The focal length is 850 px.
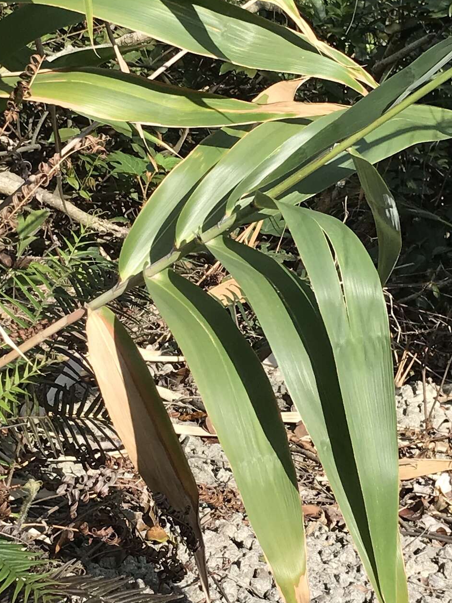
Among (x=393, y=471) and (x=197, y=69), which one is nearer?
(x=393, y=471)

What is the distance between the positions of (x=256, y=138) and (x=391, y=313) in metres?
1.03

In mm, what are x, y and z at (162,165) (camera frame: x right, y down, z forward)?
(-154, -329, 2059)

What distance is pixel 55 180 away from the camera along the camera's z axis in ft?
7.00

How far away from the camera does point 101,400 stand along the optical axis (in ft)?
4.27

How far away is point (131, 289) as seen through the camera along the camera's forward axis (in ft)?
3.58

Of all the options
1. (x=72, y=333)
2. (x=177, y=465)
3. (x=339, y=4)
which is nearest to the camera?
(x=177, y=465)

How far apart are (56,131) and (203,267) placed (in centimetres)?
69

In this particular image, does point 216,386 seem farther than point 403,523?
No

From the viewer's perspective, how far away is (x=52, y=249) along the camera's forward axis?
6.25 feet

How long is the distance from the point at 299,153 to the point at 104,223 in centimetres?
108

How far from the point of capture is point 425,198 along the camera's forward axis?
7.82 ft

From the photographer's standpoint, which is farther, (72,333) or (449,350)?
(449,350)

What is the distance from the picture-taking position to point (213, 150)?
45.1 inches

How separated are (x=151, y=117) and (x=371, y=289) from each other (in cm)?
37

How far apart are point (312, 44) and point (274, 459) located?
532mm

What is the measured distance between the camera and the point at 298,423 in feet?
5.99

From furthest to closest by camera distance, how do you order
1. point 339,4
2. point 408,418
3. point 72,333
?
point 339,4
point 408,418
point 72,333

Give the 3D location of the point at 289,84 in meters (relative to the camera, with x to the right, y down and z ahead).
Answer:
(0.10, -0.33, 1.29)

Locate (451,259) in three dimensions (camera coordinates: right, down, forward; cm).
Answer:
(58, -11, 221)

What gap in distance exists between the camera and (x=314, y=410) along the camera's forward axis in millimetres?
872

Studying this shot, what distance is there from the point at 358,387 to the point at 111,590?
463 millimetres

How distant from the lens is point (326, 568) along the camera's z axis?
4.85ft
